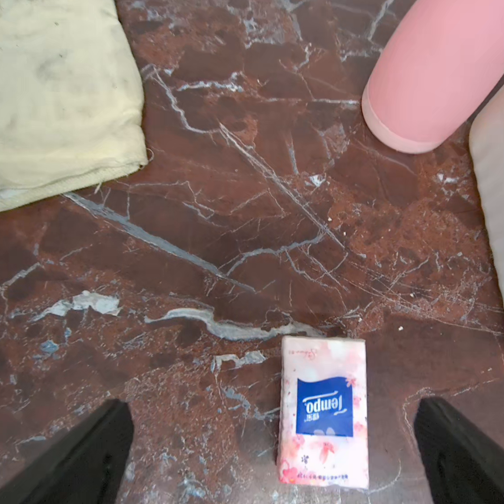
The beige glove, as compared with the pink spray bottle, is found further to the left in the image.
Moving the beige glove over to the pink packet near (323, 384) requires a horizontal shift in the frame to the right.
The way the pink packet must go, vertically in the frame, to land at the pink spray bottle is up.
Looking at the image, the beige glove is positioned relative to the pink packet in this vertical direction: up.
